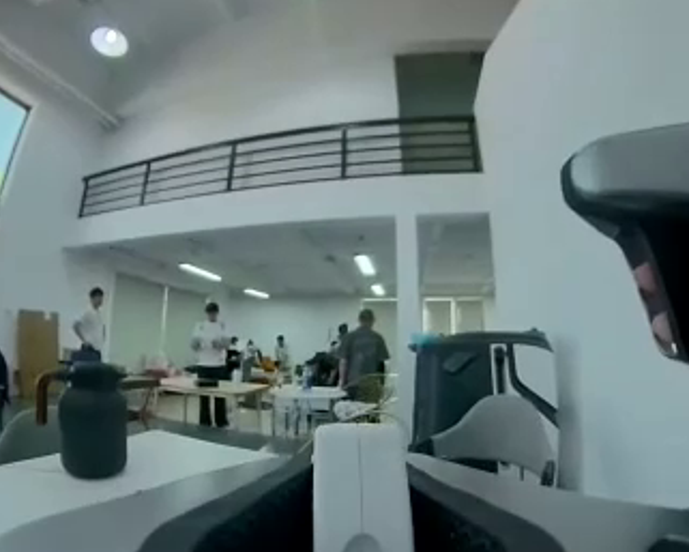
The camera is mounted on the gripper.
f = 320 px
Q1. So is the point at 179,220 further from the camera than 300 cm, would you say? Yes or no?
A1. yes

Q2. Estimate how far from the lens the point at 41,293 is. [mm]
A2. ~3880 mm

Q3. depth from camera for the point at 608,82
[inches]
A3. ~45.5 in

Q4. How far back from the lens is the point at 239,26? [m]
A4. ~4.591 m

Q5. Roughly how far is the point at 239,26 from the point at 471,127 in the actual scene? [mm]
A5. ~4131 mm

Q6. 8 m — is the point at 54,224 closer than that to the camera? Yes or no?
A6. yes

